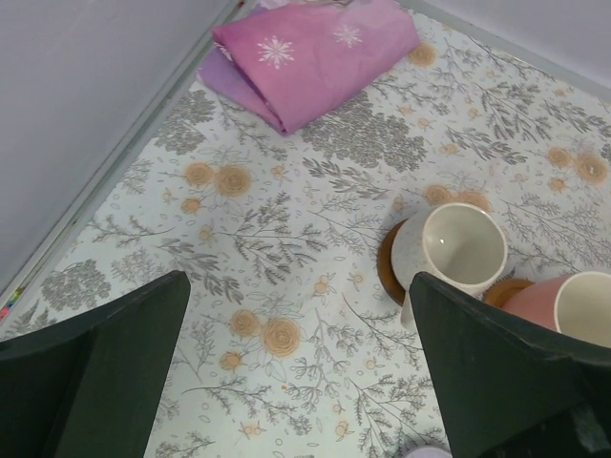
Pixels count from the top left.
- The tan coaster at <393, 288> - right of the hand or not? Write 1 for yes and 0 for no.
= 1
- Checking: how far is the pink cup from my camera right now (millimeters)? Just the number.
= 354
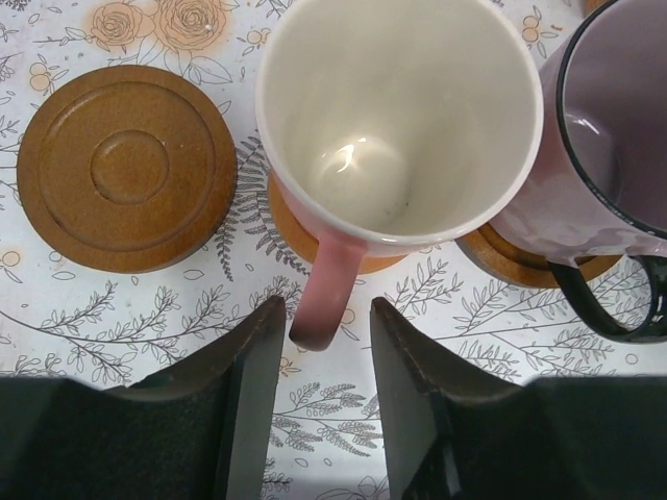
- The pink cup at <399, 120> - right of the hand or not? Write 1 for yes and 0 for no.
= 1
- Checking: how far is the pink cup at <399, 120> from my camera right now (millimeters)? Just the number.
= 174
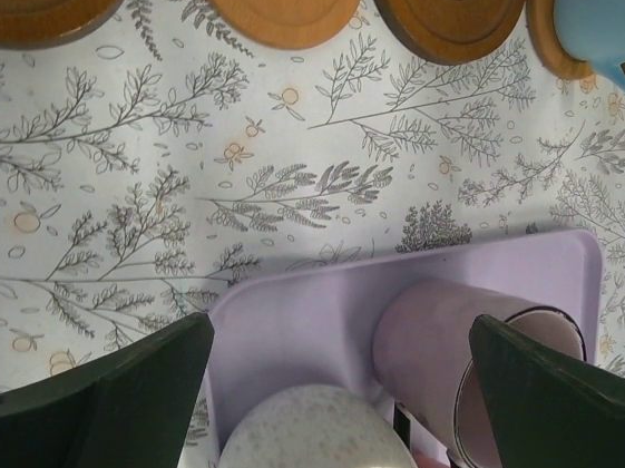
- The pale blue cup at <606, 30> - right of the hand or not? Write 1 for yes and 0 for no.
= 1
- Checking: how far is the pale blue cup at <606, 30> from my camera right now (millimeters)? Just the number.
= 255
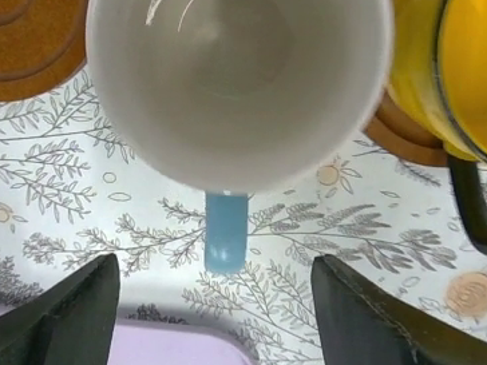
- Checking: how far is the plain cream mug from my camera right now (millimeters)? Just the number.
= 237
